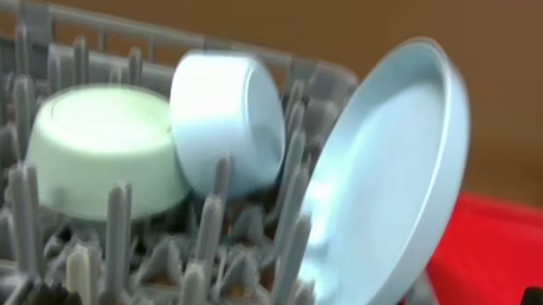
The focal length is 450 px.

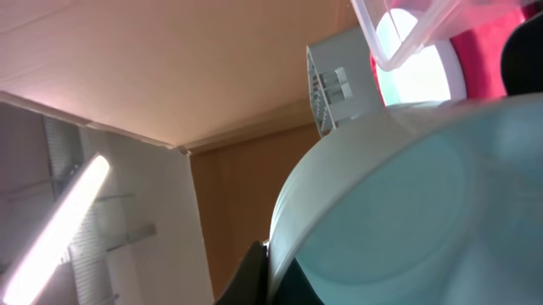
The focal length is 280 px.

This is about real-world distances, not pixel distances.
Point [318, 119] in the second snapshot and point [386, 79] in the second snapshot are 508 mm apart.
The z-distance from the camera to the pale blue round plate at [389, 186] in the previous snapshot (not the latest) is 286 mm.
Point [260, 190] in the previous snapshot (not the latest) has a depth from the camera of 379 mm.
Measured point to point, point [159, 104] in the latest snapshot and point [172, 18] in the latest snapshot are 340 mm apart.
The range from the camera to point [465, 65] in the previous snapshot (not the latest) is 610 mm.
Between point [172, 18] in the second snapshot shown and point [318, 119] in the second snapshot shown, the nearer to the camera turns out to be point [172, 18] in the second snapshot shown.
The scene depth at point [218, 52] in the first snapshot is 480 mm.
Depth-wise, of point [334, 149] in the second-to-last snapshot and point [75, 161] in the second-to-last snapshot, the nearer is point [75, 161] in the second-to-last snapshot.
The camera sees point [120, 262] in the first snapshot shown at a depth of 274 mm.
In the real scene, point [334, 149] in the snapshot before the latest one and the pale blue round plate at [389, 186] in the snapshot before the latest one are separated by 79 mm, point to point.
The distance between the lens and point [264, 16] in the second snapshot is 589 mm.
